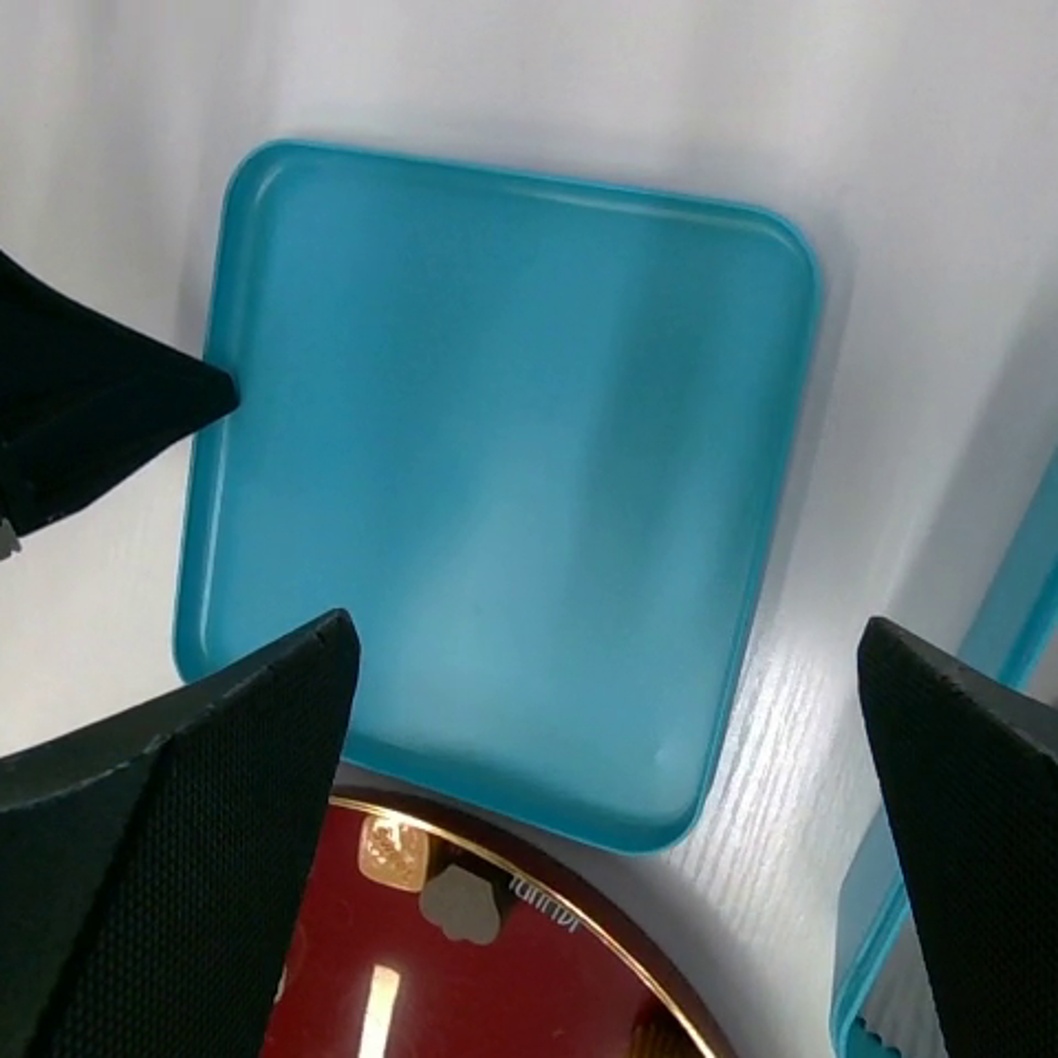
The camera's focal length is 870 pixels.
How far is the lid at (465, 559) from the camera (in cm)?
26.6
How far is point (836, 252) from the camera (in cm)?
22.5
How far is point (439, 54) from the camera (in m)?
0.248
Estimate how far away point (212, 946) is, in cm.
9.5
